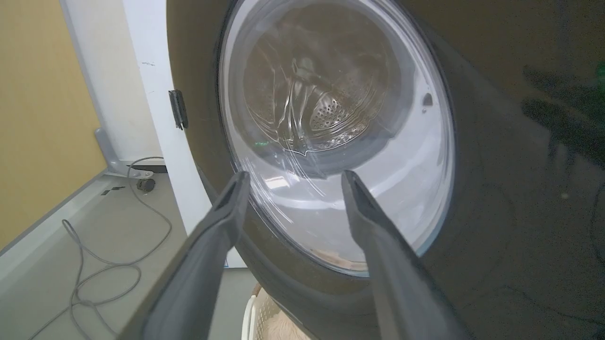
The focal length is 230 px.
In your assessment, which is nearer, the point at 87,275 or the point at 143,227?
the point at 87,275

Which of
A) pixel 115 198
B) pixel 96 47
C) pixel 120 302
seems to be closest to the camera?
pixel 120 302

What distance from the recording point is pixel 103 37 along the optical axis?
0.777 metres

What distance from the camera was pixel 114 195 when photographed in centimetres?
94.8

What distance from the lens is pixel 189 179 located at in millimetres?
472

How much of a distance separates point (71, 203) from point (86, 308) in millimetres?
464

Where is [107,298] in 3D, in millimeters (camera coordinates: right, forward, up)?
(-498, 574, -349)

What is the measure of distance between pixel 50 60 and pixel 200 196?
0.746 meters

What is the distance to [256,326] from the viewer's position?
413 mm

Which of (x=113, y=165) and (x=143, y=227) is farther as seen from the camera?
(x=113, y=165)

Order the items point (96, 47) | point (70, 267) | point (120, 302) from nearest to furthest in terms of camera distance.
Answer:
1. point (120, 302)
2. point (70, 267)
3. point (96, 47)

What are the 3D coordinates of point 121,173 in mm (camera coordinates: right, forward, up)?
(-773, 988, -41)

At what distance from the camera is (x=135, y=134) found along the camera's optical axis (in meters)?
0.976

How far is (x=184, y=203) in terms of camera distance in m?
0.506

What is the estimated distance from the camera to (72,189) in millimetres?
816

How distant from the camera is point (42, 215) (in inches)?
28.07

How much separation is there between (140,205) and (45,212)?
0.910 feet

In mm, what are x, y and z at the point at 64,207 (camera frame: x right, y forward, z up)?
(-843, 791, -154)

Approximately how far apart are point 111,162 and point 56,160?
0.216 m

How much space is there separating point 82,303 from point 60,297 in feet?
0.247

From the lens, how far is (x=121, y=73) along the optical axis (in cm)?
84.7

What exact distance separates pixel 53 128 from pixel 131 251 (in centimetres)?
49.7

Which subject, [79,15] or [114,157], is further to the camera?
[114,157]
